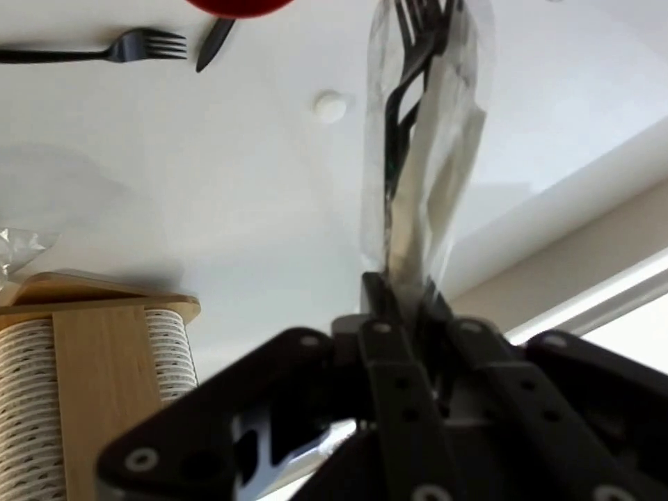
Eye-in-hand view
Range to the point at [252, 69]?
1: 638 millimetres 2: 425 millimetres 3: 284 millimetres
2: 425 millimetres
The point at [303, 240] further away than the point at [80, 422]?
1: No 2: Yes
2: Yes
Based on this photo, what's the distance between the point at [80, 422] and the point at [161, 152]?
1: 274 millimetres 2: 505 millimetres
1: 274 millimetres
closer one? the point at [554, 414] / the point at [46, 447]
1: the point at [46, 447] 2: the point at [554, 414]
2: the point at [554, 414]
